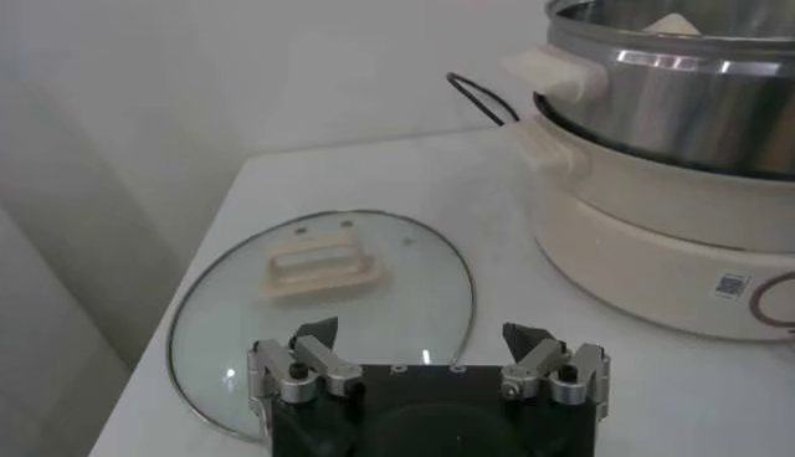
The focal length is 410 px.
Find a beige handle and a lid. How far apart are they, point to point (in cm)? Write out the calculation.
Beige handle: at (318, 262), depth ≈ 37.2 cm
Lid: at (363, 267), depth ≈ 37.3 cm
Gap in the image plane ≈ 4.1 cm
Depth gap = 37.3 - 37.2 = 0.1 cm
Total distance = √(gap in the image plane² + depth gap²) = √(4.1² + 0.1²) = 4.1 cm
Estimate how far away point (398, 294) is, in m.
0.390
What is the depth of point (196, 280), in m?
0.423
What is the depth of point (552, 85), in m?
0.276
